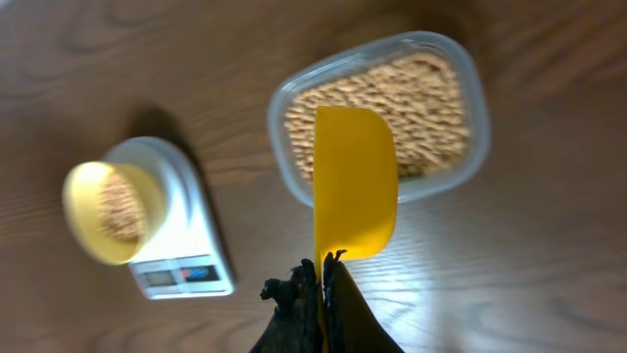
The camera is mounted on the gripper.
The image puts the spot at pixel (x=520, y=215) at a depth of 28.3 cm.
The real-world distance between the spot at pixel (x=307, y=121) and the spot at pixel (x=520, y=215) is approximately 20.8 cm.
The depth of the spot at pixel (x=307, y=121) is 27.6 cm.
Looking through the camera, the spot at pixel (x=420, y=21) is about 27.8 cm away.
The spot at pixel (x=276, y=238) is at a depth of 37.9 cm.
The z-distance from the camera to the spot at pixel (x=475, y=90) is 21.6 cm.
